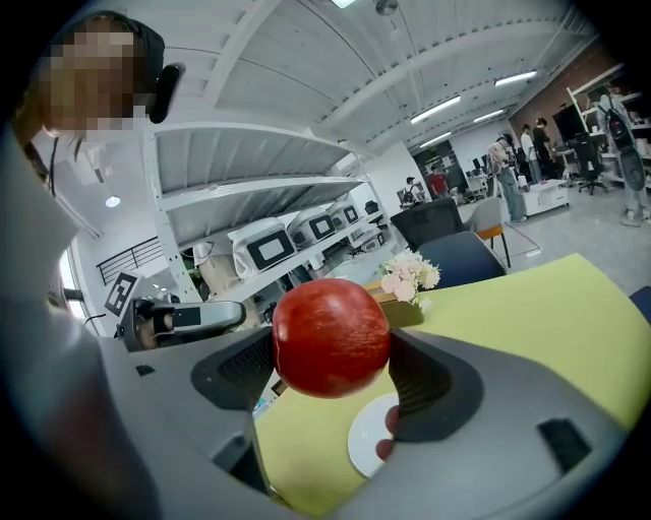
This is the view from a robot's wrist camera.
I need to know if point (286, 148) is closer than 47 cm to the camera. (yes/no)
No.
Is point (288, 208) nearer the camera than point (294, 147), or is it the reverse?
Point (294, 147).
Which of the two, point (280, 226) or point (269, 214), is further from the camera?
Point (269, 214).
